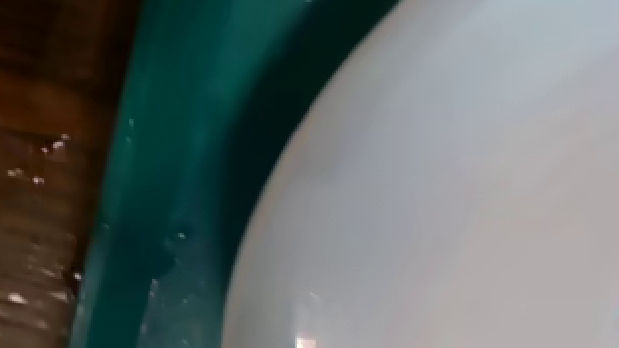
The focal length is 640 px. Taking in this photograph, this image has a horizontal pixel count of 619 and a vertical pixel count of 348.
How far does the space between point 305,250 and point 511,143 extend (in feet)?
0.143

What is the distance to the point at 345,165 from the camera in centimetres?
12.3

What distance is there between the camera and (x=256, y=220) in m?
0.124

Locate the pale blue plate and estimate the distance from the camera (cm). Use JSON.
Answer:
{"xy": [529, 192], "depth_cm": 13.3}

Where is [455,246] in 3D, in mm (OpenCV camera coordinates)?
(29, 15, 135)

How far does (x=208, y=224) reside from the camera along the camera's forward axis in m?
0.130

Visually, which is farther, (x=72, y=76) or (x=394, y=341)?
(x=394, y=341)

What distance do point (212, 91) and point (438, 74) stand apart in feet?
0.134

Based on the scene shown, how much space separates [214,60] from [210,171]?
2.2 cm

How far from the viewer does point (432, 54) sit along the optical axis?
0.390ft

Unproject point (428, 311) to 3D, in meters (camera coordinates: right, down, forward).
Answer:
(0.025, 0.029, 0.140)

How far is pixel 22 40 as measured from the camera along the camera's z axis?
0.368 feet

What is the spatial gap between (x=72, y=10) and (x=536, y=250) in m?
0.103

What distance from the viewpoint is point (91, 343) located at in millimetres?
136

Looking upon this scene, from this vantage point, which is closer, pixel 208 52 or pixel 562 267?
pixel 208 52

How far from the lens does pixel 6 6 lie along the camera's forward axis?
0.359 ft

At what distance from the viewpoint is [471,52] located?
120mm
